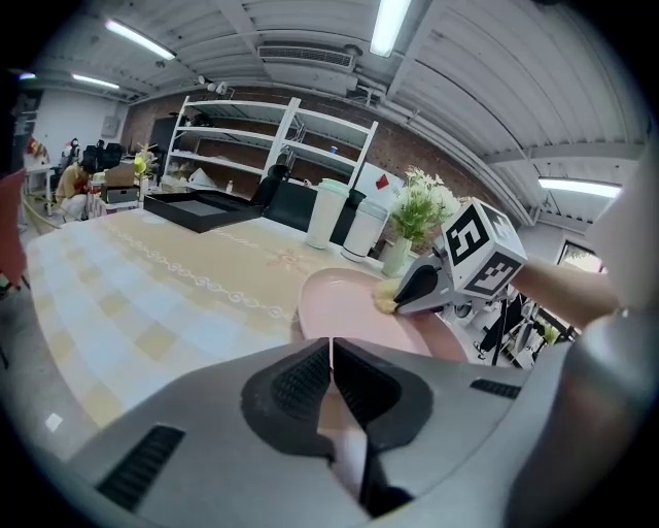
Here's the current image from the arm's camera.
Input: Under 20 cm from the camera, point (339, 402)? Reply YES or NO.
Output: YES.
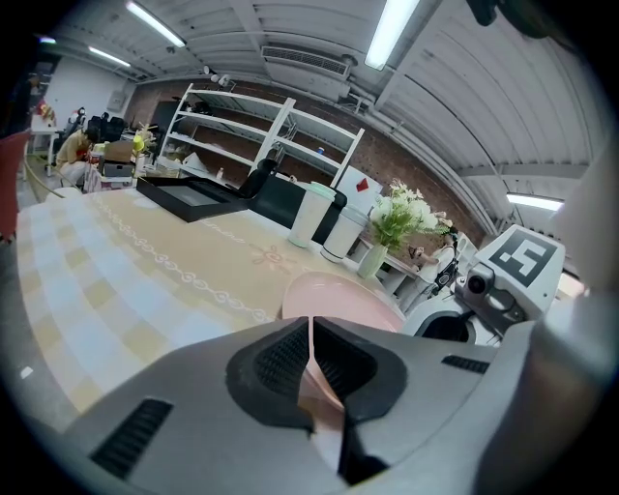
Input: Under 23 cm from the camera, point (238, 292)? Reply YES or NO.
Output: YES.
